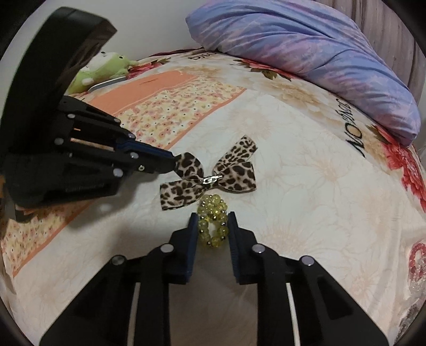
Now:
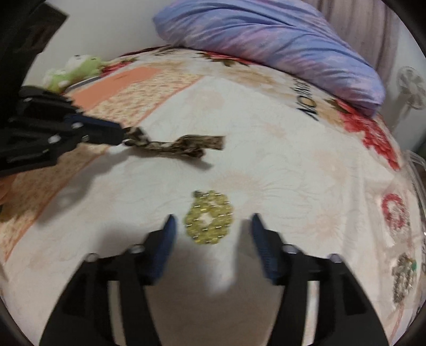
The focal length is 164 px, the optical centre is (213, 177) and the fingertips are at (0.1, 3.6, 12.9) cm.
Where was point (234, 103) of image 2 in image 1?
[283, 130]
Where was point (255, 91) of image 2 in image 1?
[303, 115]
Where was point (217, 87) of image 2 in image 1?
[261, 107]
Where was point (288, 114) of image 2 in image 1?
[339, 149]
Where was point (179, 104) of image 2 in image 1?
[218, 127]
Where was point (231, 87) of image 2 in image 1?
[277, 108]
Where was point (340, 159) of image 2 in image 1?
[385, 209]
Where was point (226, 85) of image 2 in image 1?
[272, 104]
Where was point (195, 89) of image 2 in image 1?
[236, 107]
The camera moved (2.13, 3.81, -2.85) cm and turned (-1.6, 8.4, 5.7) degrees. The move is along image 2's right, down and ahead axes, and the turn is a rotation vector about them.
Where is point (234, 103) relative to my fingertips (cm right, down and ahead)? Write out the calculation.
Match in image 1: (283, 130)
Lens distortion: too large to triangulate
Estimated depth ≈ 21.6 cm
Right of the camera ≈ 3.0 cm
Down from the camera ≈ -10.7 cm
Offset = (right, down, depth) - fingertips = (3.0, -10.7, 21.6) - (0.1, 3.6, 12.9) = (2.9, -14.3, 8.7) cm
Between the fingers? no
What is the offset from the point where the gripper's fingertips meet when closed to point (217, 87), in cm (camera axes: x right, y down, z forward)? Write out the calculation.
Match in image 1: (261, 107)
Lens distortion: too large to triangulate
Estimated depth ≈ 23.6 cm
Right of the camera ≈ 0.6 cm
Down from the camera ≈ -14.6 cm
Offset = (right, down, depth) - fingertips = (0.6, -14.6, 23.6) - (0.1, 3.6, 12.9) = (0.5, -18.2, 10.7) cm
Between the fingers? no
